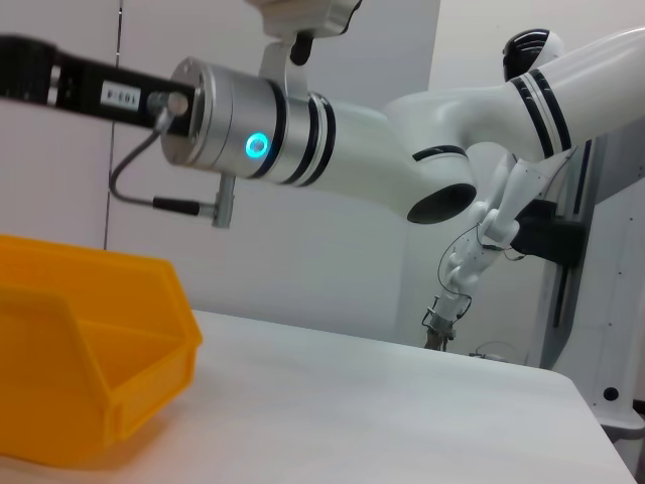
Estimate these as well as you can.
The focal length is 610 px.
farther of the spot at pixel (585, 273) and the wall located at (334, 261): The spot at pixel (585, 273).
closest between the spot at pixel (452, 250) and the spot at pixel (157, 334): The spot at pixel (157, 334).
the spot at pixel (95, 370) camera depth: 367 mm.
